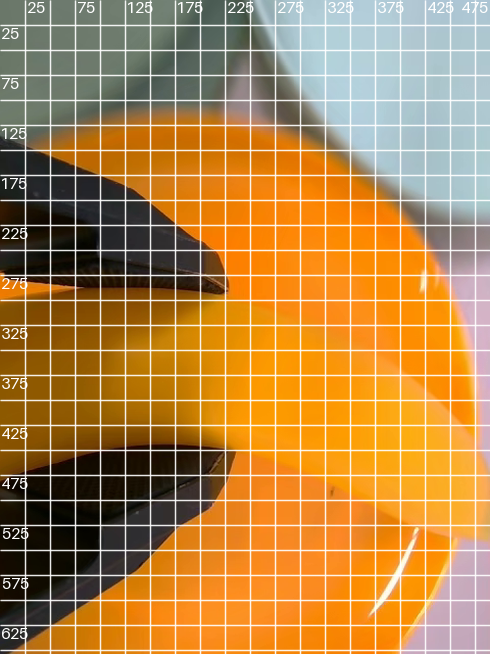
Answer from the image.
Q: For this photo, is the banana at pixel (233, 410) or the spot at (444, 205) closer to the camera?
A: the banana at pixel (233, 410)
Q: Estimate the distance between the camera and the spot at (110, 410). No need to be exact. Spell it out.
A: seventy-six millimetres
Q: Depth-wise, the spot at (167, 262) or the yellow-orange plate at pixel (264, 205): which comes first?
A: the spot at (167, 262)
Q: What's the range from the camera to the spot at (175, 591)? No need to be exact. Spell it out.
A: one hundred thirty-two millimetres
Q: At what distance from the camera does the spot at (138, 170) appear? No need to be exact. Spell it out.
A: one hundred twenty-three millimetres
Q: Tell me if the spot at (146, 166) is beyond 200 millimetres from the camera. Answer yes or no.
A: no
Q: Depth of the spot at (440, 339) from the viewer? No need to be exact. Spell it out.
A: one hundred fifty-nine millimetres
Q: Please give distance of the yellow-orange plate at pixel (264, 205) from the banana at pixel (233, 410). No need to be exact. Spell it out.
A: eighty-four millimetres
